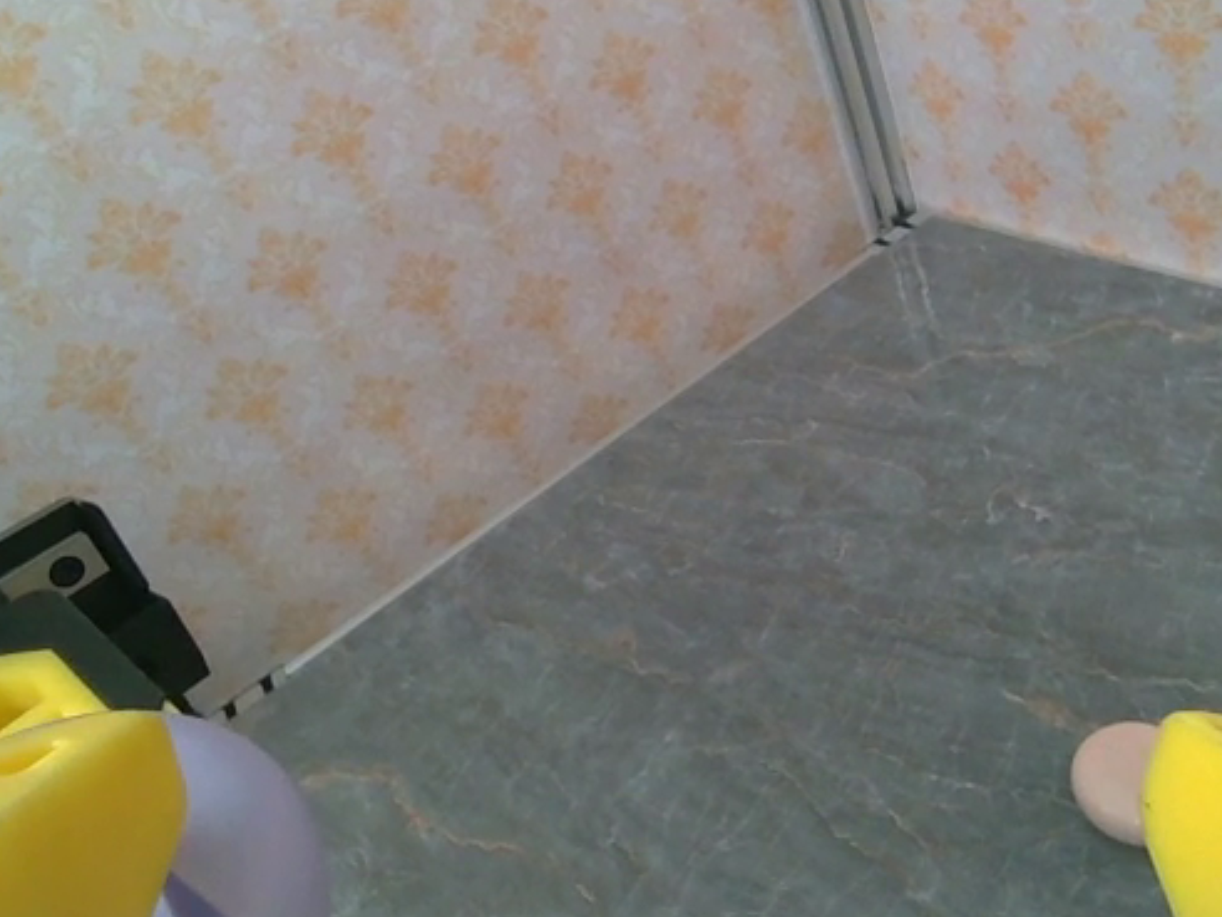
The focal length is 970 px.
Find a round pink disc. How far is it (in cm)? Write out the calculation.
Position in the image: (1116, 779)
Edge pixels: (1103, 832), (1118, 723)
Apparent size = √((1118 − 1103)² + (832 − 723)²) = 110 px
Actual size ≈ 4.4 cm
Distance from the camera = focal length × actual size / apparent size = 970 × 4.4 / 110 = 38.8 cm
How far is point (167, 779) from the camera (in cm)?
9.2
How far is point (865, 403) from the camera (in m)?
0.661
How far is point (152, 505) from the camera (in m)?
0.665
